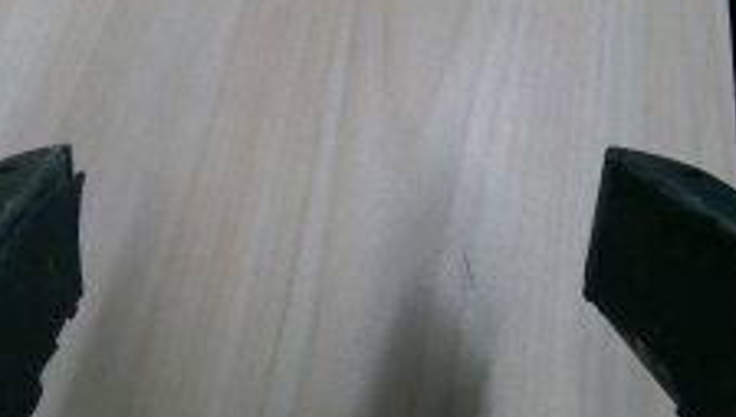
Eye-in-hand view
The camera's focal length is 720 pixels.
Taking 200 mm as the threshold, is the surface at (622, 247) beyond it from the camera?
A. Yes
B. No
B. No
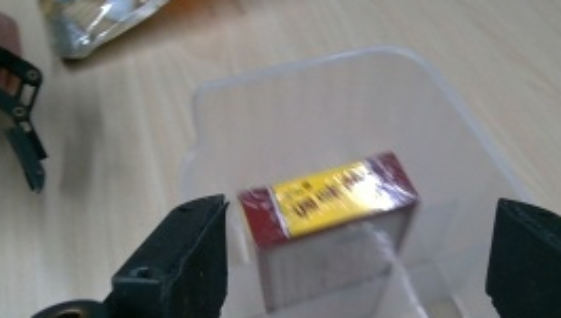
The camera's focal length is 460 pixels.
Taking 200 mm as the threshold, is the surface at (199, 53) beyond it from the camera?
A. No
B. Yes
B. Yes
